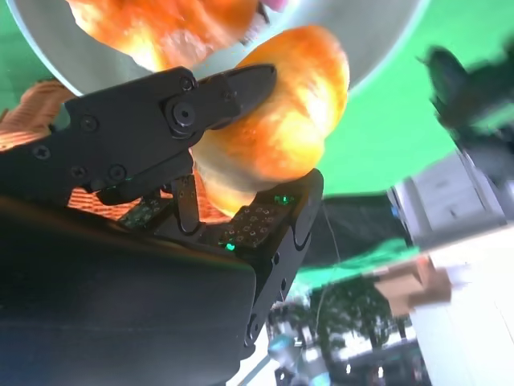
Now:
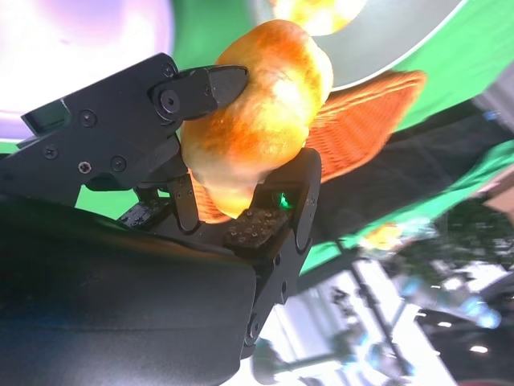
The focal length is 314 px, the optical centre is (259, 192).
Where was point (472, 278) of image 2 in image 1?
[345, 346]
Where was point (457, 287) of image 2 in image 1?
[314, 359]
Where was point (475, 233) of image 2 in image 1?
[360, 306]
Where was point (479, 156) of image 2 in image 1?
[371, 244]
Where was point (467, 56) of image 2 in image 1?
[370, 156]
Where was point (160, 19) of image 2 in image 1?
out of view
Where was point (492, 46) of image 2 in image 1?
[394, 156]
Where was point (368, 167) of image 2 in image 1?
hidden
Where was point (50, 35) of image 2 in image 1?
out of view
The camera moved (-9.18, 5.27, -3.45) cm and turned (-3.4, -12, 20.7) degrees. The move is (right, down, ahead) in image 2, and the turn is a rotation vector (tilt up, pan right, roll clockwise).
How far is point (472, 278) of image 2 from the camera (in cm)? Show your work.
In image 1: (345, 346)
Lens distortion: small
Corrected for the turn = (345, 346) rotated by (3.4, 12, -20.7) degrees = (468, 283)
Shift in y = 283 − 278 = 5 px, too small to triangulate
Depth ≈ 432.6 cm
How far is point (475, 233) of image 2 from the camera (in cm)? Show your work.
In image 1: (360, 306)
Lens distortion: small
Corrected for the turn = (360, 306) rotated by (3.4, 12, -20.7) degrees = (470, 238)
Shift in x = 470 − 475 = -5 px, too small to triangulate
Depth ≈ 438.7 cm
